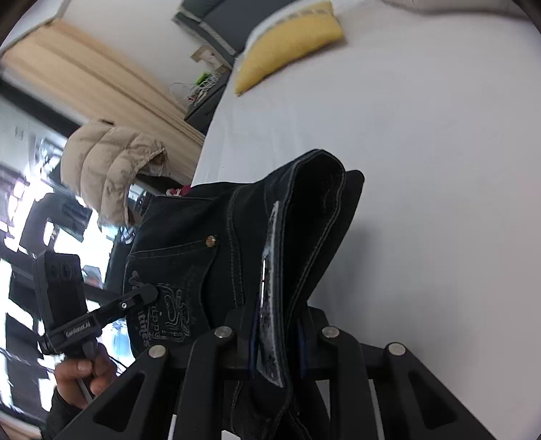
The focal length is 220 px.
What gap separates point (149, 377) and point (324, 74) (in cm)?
56.8

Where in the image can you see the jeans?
[303,228]

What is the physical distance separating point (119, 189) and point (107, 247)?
1.623 metres

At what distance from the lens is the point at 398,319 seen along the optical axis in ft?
0.514

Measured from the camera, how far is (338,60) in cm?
42.1

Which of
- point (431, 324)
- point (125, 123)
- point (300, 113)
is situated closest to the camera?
point (431, 324)

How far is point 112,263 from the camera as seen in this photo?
1.155 meters

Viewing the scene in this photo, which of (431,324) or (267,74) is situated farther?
(267,74)

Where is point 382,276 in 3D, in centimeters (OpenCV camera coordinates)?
(10.8, 5.3, 18.6)

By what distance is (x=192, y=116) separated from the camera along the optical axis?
1.461 metres

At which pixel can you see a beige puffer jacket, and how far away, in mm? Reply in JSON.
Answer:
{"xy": [108, 163], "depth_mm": 904}

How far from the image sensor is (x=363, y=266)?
204 millimetres

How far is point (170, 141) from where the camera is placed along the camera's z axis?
1.373m

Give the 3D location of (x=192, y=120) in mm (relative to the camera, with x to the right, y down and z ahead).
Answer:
(-600, -769, 1497)

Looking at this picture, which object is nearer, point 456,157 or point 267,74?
point 456,157

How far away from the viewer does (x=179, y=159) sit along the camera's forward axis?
140.2 cm

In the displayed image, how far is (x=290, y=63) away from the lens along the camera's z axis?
1.929 ft

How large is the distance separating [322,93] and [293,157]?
0.575 feet

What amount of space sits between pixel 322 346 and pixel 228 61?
5.692 feet
